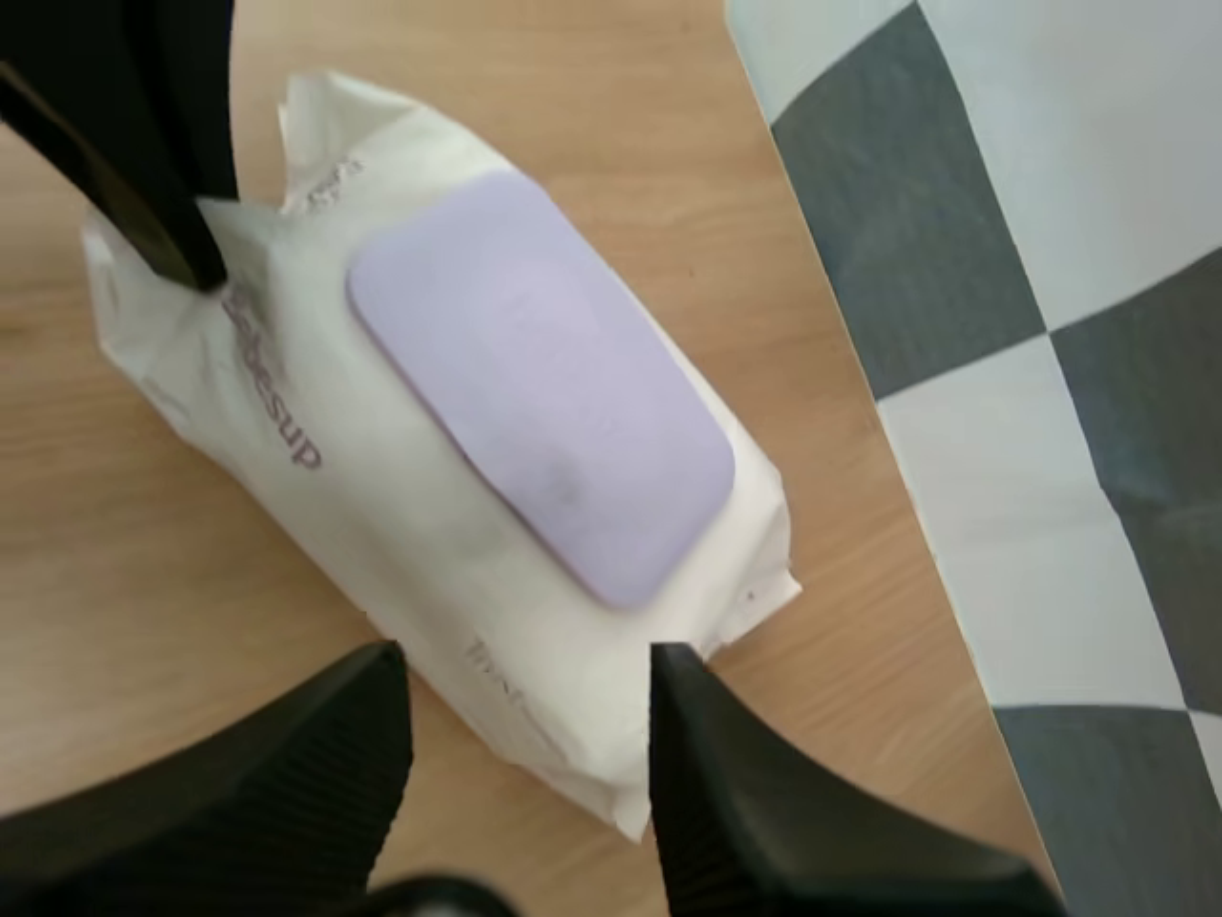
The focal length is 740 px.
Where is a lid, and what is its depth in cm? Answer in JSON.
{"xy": [545, 383], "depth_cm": 19.1}
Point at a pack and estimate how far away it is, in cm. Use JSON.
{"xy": [440, 593], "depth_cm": 18.1}
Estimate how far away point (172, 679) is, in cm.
20.2
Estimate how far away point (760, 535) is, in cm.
22.6
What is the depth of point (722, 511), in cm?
21.7
